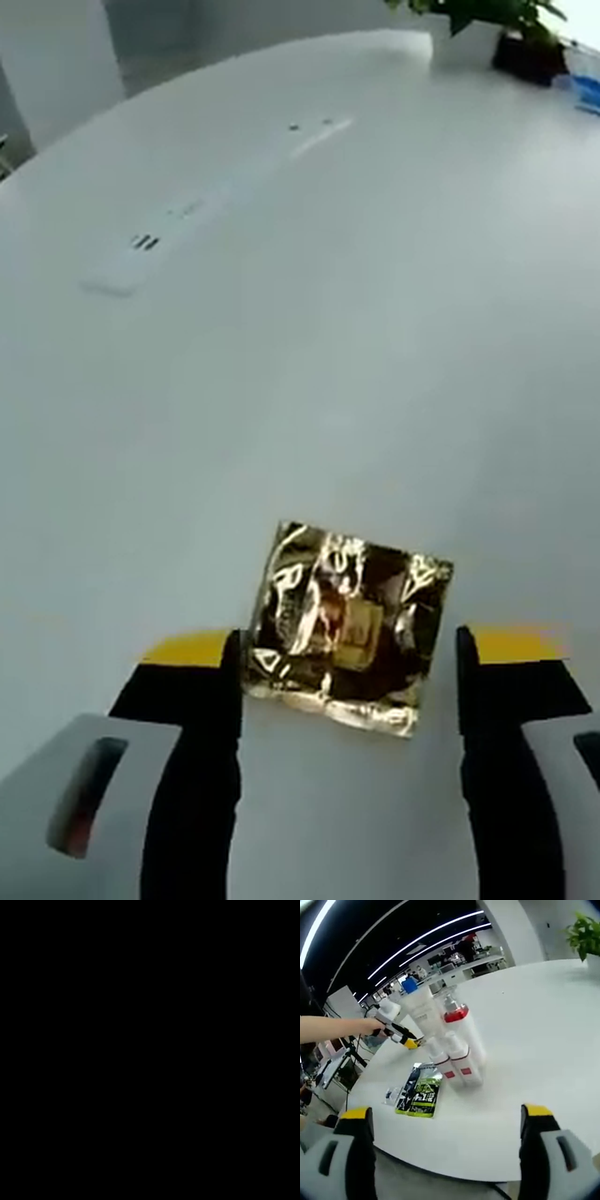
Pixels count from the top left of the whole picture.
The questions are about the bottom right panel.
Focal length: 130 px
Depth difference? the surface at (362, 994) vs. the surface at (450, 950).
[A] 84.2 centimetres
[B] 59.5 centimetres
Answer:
[B] 59.5 centimetres
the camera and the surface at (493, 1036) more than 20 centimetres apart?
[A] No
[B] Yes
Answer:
[B] Yes
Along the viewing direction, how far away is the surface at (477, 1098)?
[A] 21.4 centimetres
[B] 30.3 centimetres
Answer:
[A] 21.4 centimetres
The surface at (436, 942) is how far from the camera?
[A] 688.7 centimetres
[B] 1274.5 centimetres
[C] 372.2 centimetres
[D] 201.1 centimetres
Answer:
[C] 372.2 centimetres
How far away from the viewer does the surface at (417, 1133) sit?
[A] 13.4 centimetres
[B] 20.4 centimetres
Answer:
[B] 20.4 centimetres
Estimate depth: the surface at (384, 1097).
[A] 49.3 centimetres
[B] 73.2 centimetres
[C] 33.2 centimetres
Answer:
[C] 33.2 centimetres
